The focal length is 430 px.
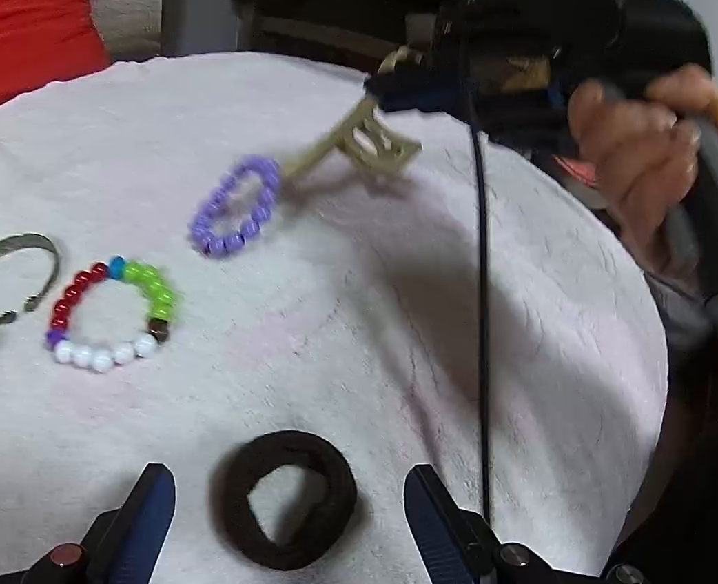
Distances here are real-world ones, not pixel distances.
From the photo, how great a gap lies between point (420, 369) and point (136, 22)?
99.3 cm

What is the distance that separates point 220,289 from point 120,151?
0.17 metres

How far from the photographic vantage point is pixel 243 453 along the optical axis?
12.2 centimetres

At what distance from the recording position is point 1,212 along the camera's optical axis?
0.18m

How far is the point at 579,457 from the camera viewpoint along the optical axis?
0.15 m

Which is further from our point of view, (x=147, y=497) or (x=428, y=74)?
(x=428, y=74)

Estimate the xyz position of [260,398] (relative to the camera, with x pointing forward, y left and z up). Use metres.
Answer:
(0.140, 0.034, -0.037)

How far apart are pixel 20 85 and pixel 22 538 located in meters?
0.70

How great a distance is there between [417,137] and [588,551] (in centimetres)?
34.3

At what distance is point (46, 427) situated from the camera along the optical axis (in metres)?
0.11

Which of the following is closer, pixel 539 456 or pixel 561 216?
pixel 539 456

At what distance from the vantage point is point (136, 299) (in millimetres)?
160

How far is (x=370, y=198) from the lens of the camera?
26.0 cm

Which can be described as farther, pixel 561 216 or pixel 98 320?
pixel 561 216

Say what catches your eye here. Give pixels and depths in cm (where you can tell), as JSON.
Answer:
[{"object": "purple bracelet", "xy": [237, 207]}, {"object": "multicolor bracelet", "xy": [114, 314]}, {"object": "metal bangle", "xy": [7, 278]}, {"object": "black scrunchie", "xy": [286, 502], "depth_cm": 11.5}]

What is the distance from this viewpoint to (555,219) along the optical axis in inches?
12.53

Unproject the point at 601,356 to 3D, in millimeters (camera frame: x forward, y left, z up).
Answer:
(206, -136, -29)

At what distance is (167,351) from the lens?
0.475 ft
